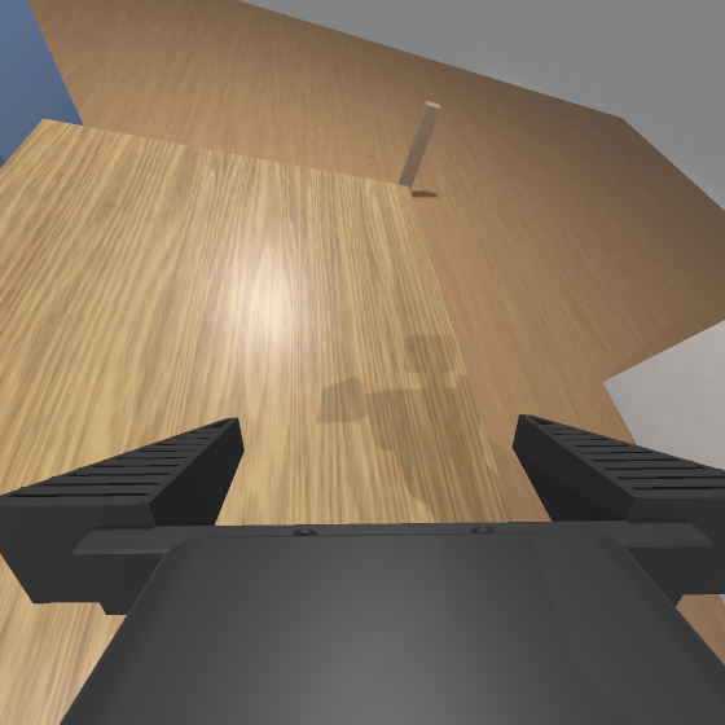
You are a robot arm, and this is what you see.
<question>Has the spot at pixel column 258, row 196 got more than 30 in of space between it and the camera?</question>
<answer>nope</answer>
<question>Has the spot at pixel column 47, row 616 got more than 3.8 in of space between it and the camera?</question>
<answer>yep</answer>
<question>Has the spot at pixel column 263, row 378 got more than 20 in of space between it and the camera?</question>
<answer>nope</answer>
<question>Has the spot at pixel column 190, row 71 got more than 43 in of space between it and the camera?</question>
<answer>yep</answer>
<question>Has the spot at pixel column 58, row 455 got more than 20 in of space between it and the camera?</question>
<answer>nope</answer>
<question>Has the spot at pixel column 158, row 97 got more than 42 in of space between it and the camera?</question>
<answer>yep</answer>
